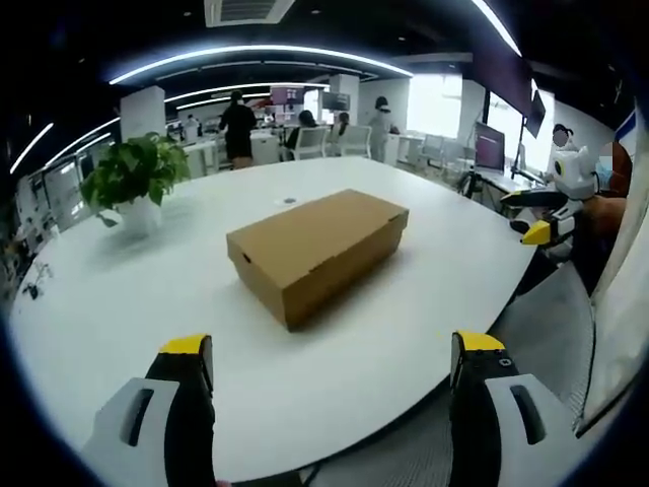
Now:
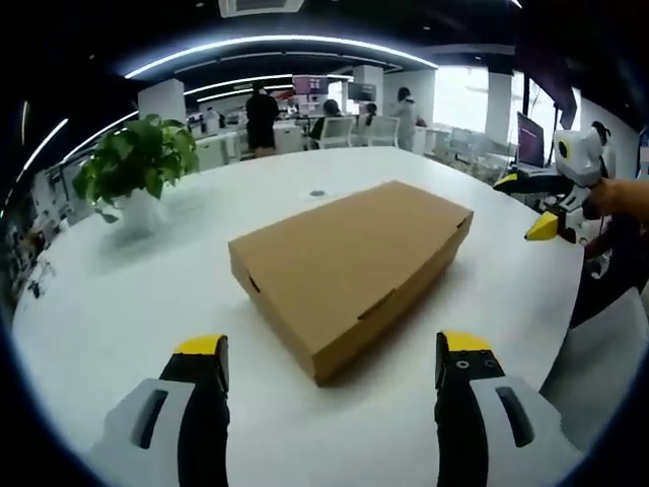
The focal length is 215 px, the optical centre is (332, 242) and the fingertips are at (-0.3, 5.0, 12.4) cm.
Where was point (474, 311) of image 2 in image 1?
[410, 286]
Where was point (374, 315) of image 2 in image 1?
[319, 271]
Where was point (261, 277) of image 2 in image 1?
[251, 251]
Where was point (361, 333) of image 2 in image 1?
[314, 285]
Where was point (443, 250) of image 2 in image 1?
[376, 236]
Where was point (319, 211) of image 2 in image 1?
[291, 212]
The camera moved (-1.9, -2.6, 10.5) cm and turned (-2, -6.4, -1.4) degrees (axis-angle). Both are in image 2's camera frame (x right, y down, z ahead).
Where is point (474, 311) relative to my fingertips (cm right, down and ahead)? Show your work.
Match in image 1: (410, 286)
Lens distortion: too large to triangulate
Depth by eye ≈ 23.3 cm
Right of the camera ≈ 19.2 cm
Down from the camera ≈ 9.4 cm
From the fingertips = (right, down, depth) - fingertips = (19.2, 9.4, 23.3) - (-0.3, 5.0, 12.4) = (19.5, 4.4, 10.9) cm
Is that point where the fingertips would close? no
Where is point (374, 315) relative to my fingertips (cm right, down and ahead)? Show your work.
Match in image 1: (319, 271)
Lens distortion: small
With the camera's turn undone = (319, 271) rotated by (2, 6.4, 1.4) degrees = (342, 263)
Disparity in y = 263 - 315 = -52 px
Pixels from centre = 263 - 242 = 21 px
Depth = (focal length * move down - pixels from centre * move ahead) / disparity = (215 * (-2.6) - 21 * 10.5) / (-52) = (-559 - 220.5) / (-52) = -779.5 / (-52) = 15.0 cm
Right of the camera ≈ 3.1 cm
Down from the camera ≈ 5.4 cm
From the fingertips = (right, down, depth) - fingertips = (3.1, 5.4, 15.0) - (-0.3, 5.0, 12.4) = (3.4, 0.4, 2.6) cm
Is that point where the fingertips would close? no
